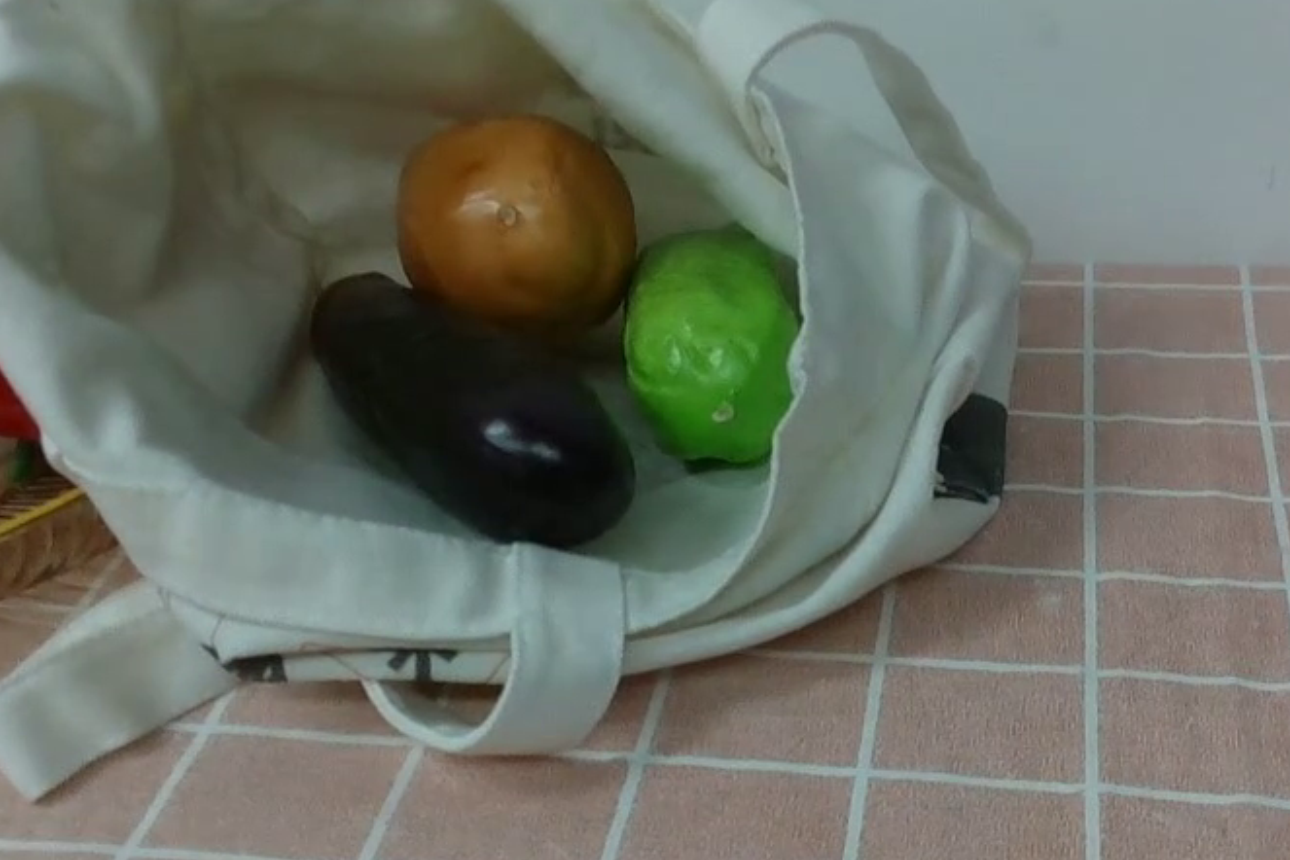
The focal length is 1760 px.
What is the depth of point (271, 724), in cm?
36.8
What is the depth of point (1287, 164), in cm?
52.9
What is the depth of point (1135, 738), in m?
0.363
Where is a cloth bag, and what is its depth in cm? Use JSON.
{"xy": [236, 53], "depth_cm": 41.4}
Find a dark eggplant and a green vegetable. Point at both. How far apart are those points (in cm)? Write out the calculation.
Dark eggplant: pixel (469, 399), depth ≈ 37.8 cm
Green vegetable: pixel (711, 325), depth ≈ 40.9 cm
Offset in the image plane ≈ 5.5 cm
Depth offset = 40.9 − 37.8 = 3.1 cm
Straight-line distance = √(offset in the image plane² + depth offset²) = √(5.5² + 3.1²) = 6.3 cm
